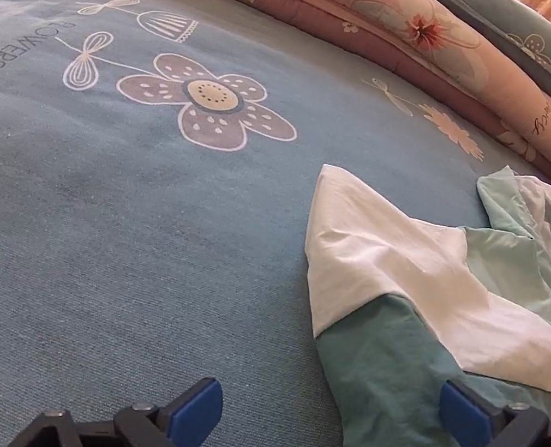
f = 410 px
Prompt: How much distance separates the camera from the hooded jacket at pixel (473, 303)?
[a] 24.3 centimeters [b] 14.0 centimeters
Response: [a]

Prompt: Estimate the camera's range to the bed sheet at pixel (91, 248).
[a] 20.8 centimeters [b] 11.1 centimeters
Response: [a]

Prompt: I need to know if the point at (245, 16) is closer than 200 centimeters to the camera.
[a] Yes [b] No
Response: [a]

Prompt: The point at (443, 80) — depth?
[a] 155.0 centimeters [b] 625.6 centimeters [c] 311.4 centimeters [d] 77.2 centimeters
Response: [d]

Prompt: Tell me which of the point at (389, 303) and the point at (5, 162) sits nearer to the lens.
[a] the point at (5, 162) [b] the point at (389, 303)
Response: [b]

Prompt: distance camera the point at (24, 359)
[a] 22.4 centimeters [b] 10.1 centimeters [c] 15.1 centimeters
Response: [c]

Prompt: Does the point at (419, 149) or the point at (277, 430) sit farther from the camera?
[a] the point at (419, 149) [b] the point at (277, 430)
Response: [a]

